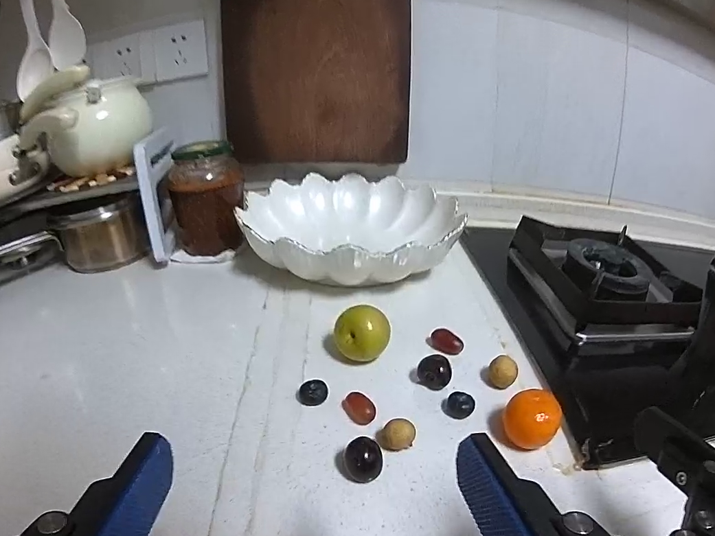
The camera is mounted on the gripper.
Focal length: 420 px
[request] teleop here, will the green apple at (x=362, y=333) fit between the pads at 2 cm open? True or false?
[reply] false
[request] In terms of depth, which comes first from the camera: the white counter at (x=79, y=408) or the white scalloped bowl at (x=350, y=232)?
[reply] white counter
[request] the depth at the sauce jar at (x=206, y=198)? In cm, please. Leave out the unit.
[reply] 50.1
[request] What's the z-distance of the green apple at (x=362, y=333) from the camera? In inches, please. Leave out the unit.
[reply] 13.5
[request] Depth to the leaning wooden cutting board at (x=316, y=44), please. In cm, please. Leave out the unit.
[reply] 49.5
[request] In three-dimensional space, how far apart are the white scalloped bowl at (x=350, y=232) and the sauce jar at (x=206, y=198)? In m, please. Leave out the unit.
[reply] 0.209
